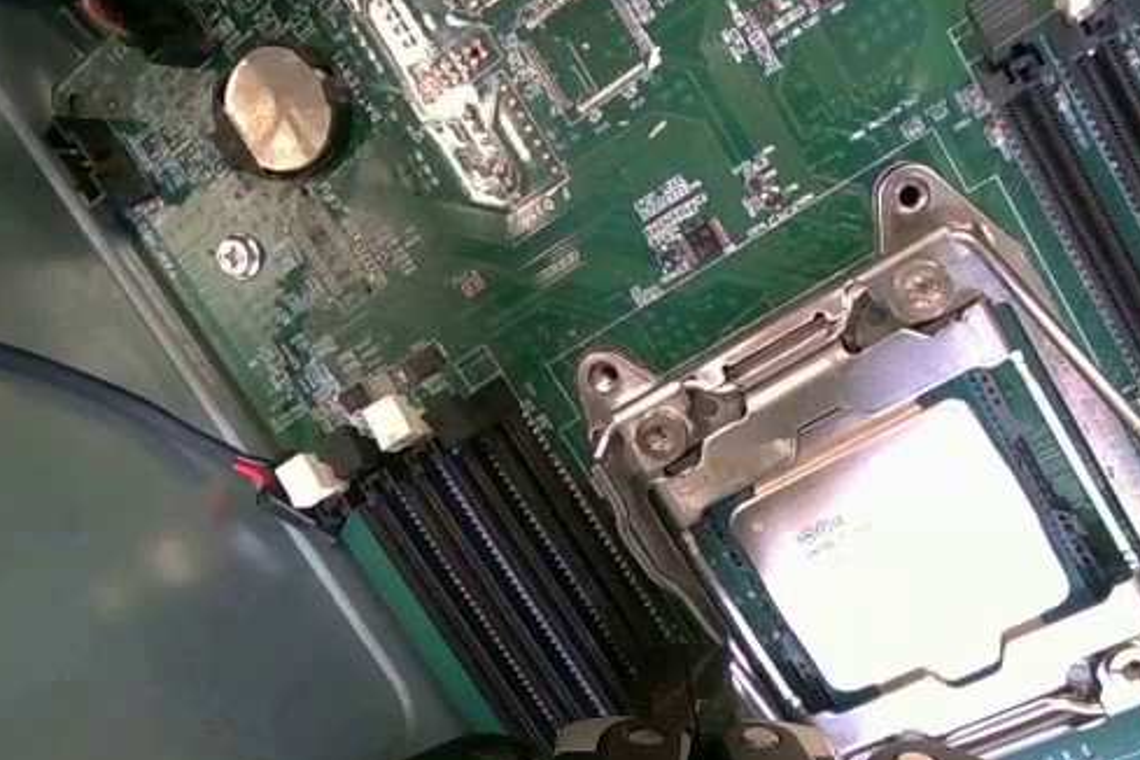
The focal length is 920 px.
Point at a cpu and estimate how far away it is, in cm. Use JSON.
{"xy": [922, 546], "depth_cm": 14.5}
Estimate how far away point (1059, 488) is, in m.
0.14
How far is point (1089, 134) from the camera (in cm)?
12.8
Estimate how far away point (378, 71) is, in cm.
15.2
